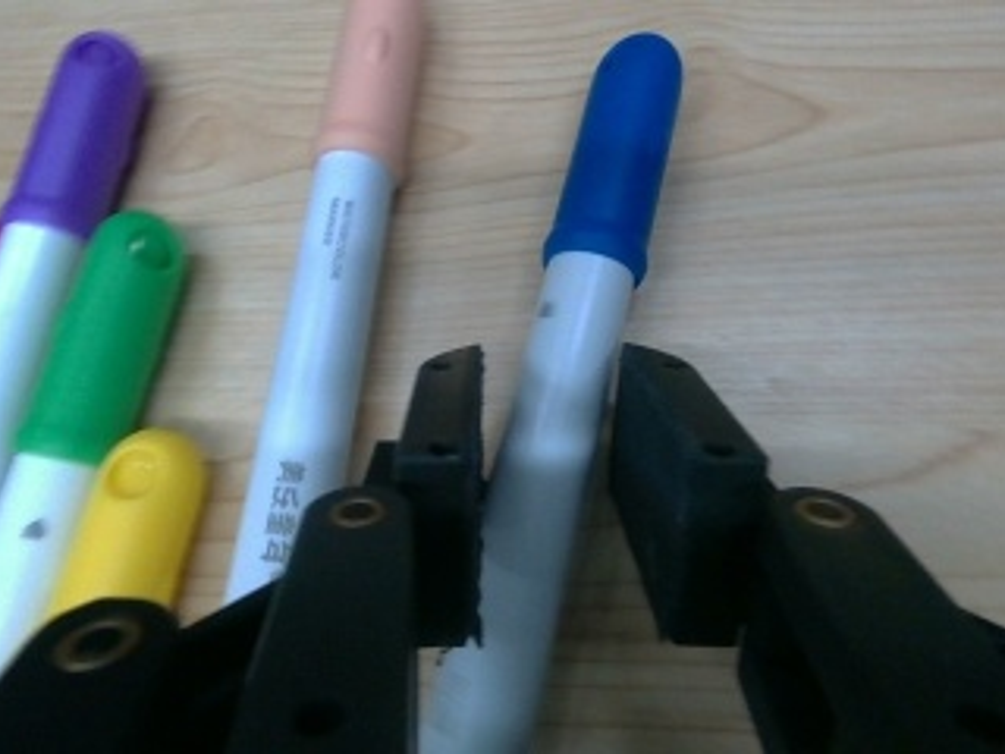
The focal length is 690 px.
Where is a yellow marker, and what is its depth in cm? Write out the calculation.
Pixel: (133, 519)
Opposite edges: (80, 515), (190, 552)
Size in the image = sqrt((190 - 80)^2 + (552 - 515)^2) = 116 px
Real size ≈ 1.7 cm
Distance = focal length * real size / size in the image = 690 * 1.7 / 116 = 10.1 cm
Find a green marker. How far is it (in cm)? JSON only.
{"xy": [86, 362], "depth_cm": 11.4}
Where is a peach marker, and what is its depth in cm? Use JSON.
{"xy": [334, 268], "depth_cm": 11.7}
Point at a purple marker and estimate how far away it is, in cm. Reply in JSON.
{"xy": [20, 268], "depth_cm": 12.3}
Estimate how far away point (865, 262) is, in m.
0.12
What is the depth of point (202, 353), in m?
0.13
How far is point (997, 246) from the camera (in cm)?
11.4
